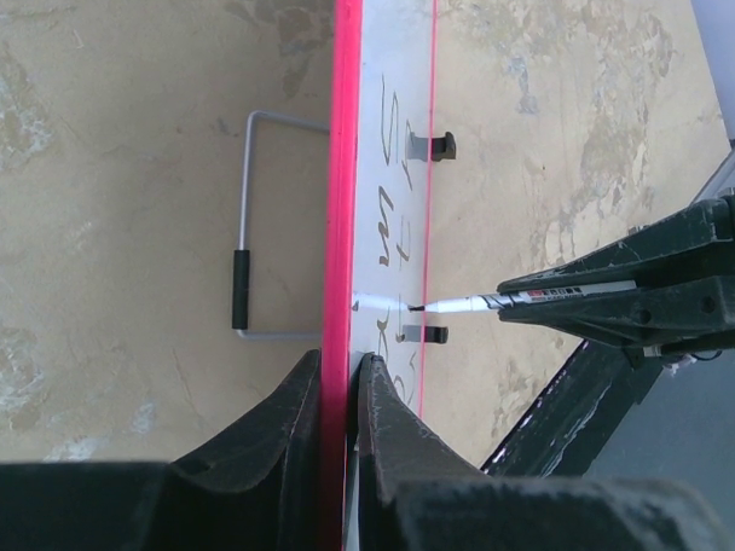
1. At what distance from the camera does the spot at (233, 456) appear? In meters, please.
~0.077 meters
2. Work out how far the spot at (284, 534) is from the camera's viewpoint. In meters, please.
~0.063 meters
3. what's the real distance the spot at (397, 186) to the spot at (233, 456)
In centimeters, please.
~12.9 centimeters
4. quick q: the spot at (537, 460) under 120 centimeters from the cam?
yes
